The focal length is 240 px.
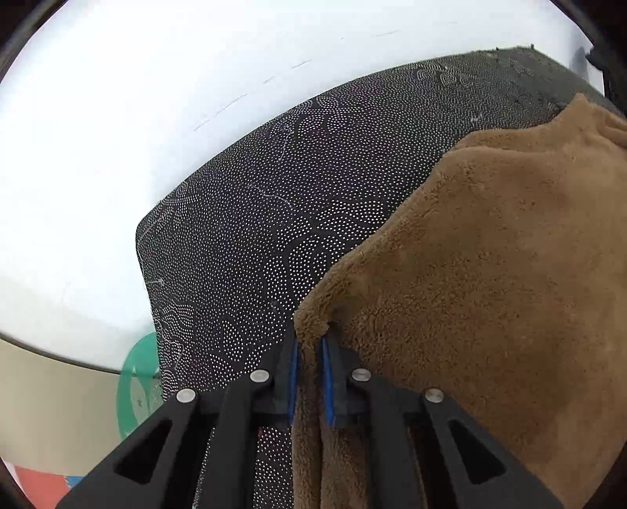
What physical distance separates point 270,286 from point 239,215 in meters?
0.073

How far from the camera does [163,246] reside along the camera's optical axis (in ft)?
0.721

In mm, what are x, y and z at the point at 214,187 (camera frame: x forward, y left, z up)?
(215, 97, 77)

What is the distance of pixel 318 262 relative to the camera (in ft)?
0.527

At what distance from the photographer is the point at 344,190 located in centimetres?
17.2

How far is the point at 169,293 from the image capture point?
19.9cm

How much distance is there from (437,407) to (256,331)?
0.419 feet

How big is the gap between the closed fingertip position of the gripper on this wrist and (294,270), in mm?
48

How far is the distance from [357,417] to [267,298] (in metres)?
0.112

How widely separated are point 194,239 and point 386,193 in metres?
0.173

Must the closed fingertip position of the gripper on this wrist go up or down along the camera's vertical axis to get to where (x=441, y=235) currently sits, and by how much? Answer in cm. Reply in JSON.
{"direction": "up", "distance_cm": 5.2}

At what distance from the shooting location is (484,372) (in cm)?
9.7

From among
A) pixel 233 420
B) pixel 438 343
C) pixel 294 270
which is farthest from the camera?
pixel 294 270

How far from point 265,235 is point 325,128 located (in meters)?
0.117

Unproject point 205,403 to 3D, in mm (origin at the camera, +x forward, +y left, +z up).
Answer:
(66, 37, -47)

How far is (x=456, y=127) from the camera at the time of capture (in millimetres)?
163

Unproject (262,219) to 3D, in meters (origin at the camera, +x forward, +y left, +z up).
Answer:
(0.187, 0.040, 0.037)

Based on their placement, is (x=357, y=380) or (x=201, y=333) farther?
(x=201, y=333)

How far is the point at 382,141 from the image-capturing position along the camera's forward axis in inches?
7.01

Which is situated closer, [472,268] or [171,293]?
[472,268]

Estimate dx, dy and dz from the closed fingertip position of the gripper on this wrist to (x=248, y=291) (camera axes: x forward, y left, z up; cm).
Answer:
(4.0, 4.7, 1.5)

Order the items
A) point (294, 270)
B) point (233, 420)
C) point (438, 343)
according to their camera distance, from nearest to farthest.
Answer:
1. point (233, 420)
2. point (438, 343)
3. point (294, 270)

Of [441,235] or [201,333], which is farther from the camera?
[201,333]

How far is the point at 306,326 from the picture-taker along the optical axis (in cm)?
10.2

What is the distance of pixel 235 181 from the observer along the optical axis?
0.209 metres

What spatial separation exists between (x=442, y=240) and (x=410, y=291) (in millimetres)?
35

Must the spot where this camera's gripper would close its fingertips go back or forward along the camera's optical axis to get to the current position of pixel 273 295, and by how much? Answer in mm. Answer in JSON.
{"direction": "forward", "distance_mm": 33}
